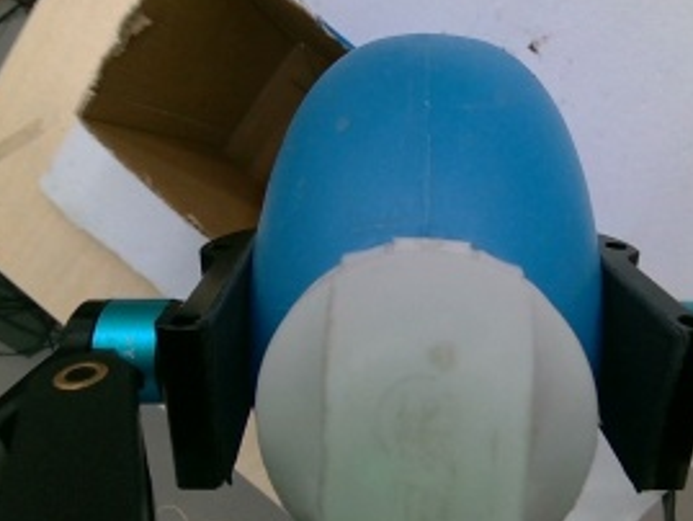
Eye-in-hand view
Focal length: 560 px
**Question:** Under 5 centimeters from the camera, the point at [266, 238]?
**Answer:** no

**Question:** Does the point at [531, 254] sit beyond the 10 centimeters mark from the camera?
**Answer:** no

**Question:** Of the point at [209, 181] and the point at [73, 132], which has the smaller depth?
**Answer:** Looking at the point at [209, 181] and the point at [73, 132], the camera sits closer to the point at [209, 181].

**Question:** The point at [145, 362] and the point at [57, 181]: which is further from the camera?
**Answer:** Comparing the point at [145, 362] with the point at [57, 181], the object at greater depth is the point at [57, 181].

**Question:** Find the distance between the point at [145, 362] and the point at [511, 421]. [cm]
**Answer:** Measured point to point, the point at [145, 362] and the point at [511, 421] are 5.2 centimeters apart.

